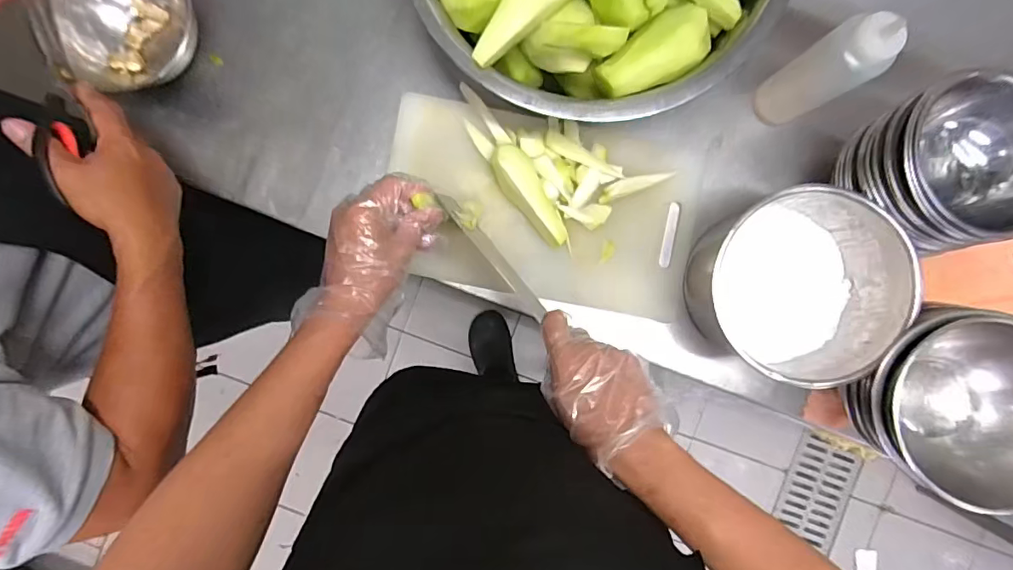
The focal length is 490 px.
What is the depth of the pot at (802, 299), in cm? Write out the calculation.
Opposite edges: (683, 286), (922, 286)
Real size: about 26.1 cm
Apparent size = 922 - 683 = 239 px
Depth = focal length * real size / apparent size = 490 * 26.1 / 239 = 53.5 cm
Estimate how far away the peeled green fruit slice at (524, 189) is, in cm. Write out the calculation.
Opposite edges: (498, 144), (555, 247)
Real size: about 13.5 cm
Apparent size = sqrt((555 - 498)^2 + (247 - 144)^2) = 118 px
Depth = focal length * real size / apparent size = 490 * 13.5 / 118 = 56.1 cm
